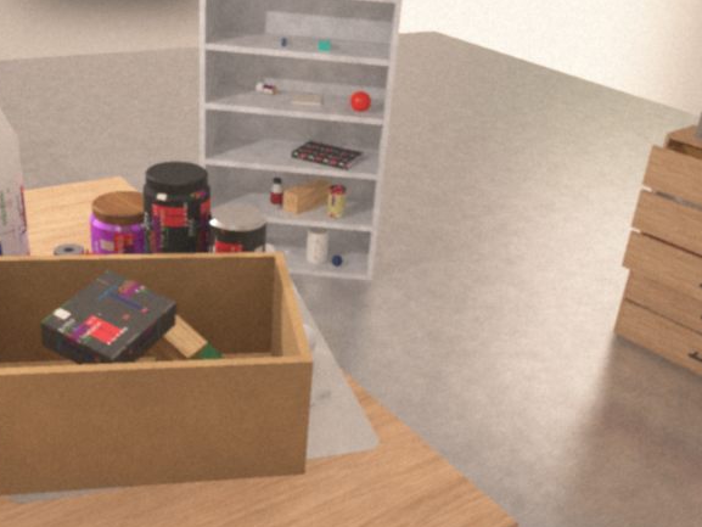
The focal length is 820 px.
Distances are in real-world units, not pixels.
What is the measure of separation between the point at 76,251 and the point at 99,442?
1.353ft

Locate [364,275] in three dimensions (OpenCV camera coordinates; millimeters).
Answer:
(45, 42, 2809)

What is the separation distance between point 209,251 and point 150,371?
0.942 ft

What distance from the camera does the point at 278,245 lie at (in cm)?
296.1

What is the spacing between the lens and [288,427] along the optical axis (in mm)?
693

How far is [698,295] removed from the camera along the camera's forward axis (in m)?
2.288

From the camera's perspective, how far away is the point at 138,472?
68.4 cm

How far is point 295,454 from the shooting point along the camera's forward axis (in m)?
0.708

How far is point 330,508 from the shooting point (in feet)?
2.255

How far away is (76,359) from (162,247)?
0.257 metres

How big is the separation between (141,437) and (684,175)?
193.0 centimetres

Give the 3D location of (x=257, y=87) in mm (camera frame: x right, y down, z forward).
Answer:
(-310, -582, 2693)

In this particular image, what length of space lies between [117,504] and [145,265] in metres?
0.240

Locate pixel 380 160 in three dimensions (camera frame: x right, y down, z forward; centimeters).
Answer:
(9.3, -33.1, 261.7)

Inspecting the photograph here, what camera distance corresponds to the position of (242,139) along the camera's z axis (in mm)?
2842

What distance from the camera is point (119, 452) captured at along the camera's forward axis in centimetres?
67.0

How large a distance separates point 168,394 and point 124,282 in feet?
0.453

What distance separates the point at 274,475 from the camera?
714mm
